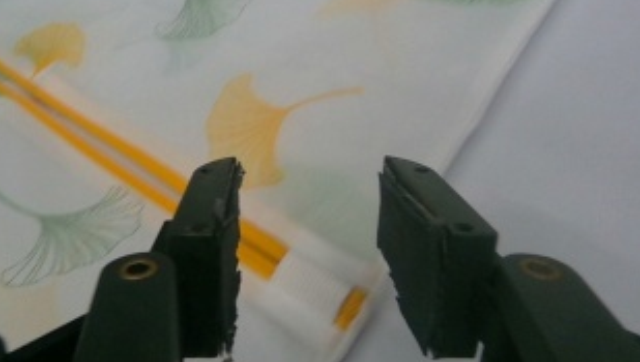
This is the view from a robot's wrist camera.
**Question:** Estimate how far from the lens pixel 63,230 is.
(1) 11.8 cm
(2) 23.8 cm
(3) 16.7 cm
(4) 8.3 cm
**Answer:** (3) 16.7 cm

**Question:** Estimate how far from the lens pixel 168,143 is.
(1) 36.1 cm
(2) 18.0 cm
(3) 25.5 cm
(4) 51.0 cm
**Answer:** (2) 18.0 cm

**Question:** Estimate how far from the lens pixel 595,344 is.
(1) 5.8 cm
(2) 1.4 cm
(3) 2.9 cm
(4) 0.7 cm
**Answer:** (1) 5.8 cm

**Question:** Estimate how far from the lens pixel 3,191 is.
(1) 18.4 cm
(2) 4.2 cm
(3) 8.8 cm
**Answer:** (1) 18.4 cm

**Question:** Estimate how far from the lens pixel 36,98 is.
(1) 21.4 cm
(2) 13.4 cm
**Answer:** (1) 21.4 cm

**Question:** Estimate how far from the lens pixel 63,137 is.
(1) 4.3 cm
(2) 9.1 cm
(3) 19.5 cm
(4) 41.6 cm
**Answer:** (3) 19.5 cm

